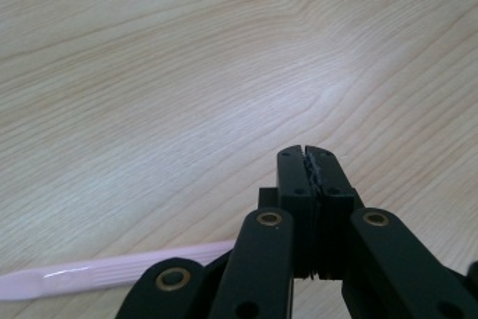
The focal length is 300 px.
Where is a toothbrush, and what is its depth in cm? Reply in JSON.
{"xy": [87, 275], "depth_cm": 12.8}
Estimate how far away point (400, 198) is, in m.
0.165
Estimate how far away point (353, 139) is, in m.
0.166
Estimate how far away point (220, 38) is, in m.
0.161
